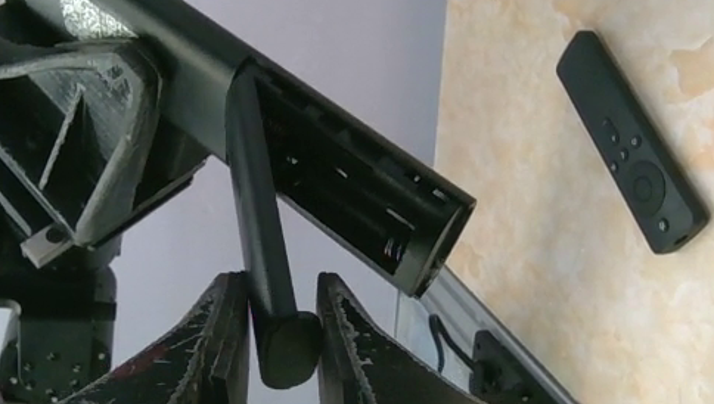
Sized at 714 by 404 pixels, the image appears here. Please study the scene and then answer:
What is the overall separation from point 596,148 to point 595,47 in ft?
0.21

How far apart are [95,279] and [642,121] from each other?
31.9 centimetres

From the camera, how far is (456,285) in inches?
25.81

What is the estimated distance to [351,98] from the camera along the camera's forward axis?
70.5 centimetres

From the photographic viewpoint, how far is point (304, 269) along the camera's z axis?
765 mm

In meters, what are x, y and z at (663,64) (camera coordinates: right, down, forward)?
(0.172, -0.078, 0.375)

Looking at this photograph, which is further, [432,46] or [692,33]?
[432,46]

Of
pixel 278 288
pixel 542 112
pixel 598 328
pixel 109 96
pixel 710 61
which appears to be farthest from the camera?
pixel 542 112

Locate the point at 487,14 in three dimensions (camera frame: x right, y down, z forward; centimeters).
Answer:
(11.2, -16.3, 56.3)

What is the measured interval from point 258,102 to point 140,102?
3.5 centimetres

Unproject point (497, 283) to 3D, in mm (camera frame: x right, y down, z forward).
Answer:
(122, 72, 574)

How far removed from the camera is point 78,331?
311mm

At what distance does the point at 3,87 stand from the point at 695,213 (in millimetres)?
331

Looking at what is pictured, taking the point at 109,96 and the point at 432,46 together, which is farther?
the point at 432,46

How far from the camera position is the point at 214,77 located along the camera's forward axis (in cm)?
14.9

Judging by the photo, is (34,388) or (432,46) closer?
(34,388)

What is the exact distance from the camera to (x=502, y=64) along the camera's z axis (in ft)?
1.78

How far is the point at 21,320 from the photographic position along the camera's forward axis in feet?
0.98

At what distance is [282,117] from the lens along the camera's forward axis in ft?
0.48

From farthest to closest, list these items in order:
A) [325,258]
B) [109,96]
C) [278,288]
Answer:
[325,258], [109,96], [278,288]

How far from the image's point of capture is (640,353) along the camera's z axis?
40.8cm

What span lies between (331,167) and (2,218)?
212 millimetres

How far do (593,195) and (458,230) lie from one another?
32.9cm
